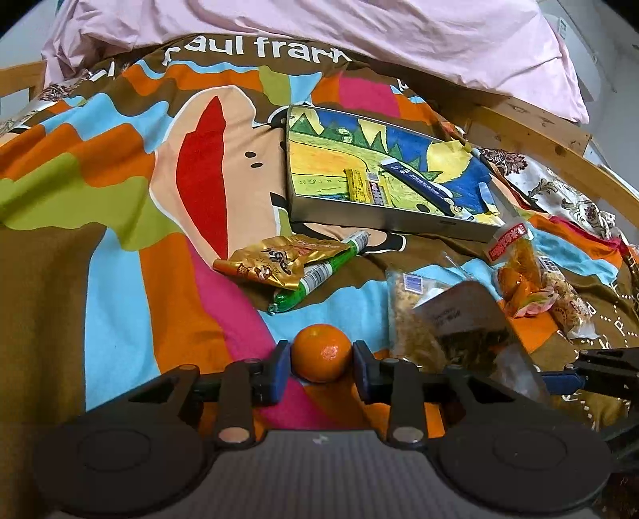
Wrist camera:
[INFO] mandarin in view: yep
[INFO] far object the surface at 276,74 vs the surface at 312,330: the surface at 276,74
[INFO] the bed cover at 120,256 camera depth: 16.2 cm
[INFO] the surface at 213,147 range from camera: 31.0 cm
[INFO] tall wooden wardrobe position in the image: no tall wooden wardrobe in this image
